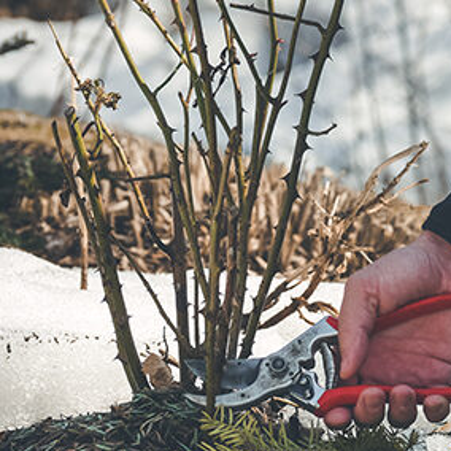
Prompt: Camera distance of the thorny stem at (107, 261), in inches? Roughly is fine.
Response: 30

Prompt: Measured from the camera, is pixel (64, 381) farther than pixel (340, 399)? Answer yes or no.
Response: Yes.

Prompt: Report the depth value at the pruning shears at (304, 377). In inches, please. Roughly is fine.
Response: 31

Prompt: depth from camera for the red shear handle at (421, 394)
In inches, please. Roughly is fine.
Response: 30

